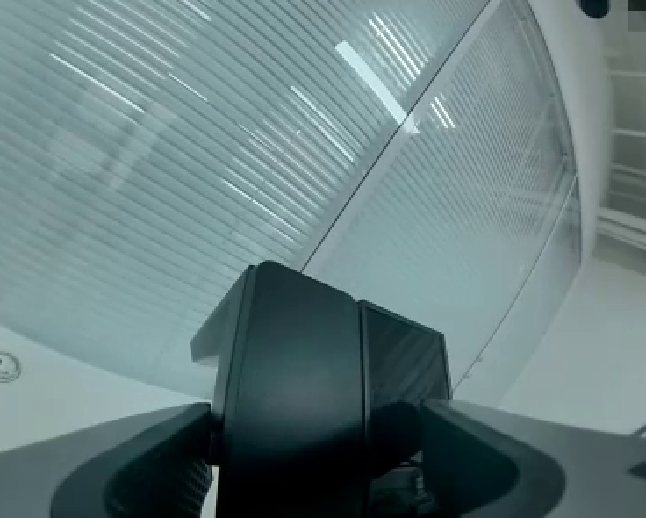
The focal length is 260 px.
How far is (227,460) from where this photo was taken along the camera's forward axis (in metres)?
0.067

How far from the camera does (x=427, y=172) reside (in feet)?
2.147

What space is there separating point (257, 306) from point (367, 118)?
1.814ft

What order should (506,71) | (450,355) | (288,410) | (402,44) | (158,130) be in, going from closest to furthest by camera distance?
(288,410)
(158,130)
(402,44)
(506,71)
(450,355)

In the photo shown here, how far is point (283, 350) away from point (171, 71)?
48.2 centimetres

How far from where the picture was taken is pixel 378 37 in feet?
1.575

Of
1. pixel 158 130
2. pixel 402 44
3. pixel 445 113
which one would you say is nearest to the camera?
pixel 158 130

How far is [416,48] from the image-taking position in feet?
1.718

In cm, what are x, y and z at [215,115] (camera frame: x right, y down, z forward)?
(-18.1, -24.8, 40.5)

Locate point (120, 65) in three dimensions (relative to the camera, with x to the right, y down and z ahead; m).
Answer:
(-0.313, -0.311, 0.304)

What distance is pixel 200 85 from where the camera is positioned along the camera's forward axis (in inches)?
14.84

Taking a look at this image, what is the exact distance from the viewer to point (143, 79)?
0.330 meters

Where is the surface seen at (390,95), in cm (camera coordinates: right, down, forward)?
(15.0, -36.4, 53.6)

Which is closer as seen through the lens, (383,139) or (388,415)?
(388,415)

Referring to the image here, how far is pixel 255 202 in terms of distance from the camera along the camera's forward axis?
0.491 m

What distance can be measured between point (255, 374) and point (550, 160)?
150.3 centimetres

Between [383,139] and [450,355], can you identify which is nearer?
[383,139]

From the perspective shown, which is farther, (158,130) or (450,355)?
(450,355)

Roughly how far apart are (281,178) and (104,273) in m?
0.372

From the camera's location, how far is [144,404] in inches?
15.76

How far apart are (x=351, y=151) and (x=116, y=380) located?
66.5cm

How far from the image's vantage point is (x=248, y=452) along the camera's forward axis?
7.2 centimetres

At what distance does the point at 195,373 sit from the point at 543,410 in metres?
2.408
